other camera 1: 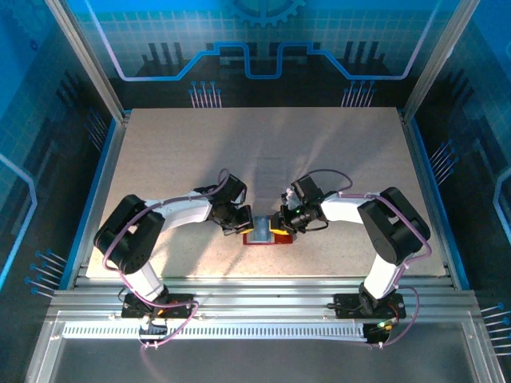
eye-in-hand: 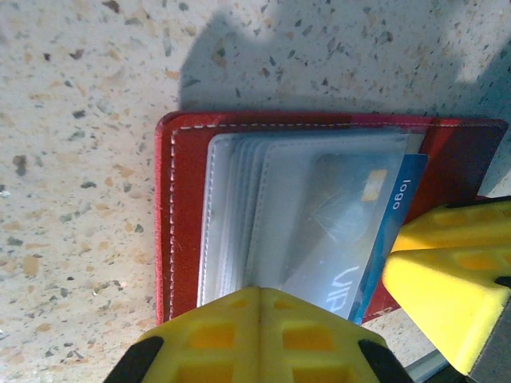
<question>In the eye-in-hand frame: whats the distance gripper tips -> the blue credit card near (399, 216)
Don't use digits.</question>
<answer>six centimetres</answer>
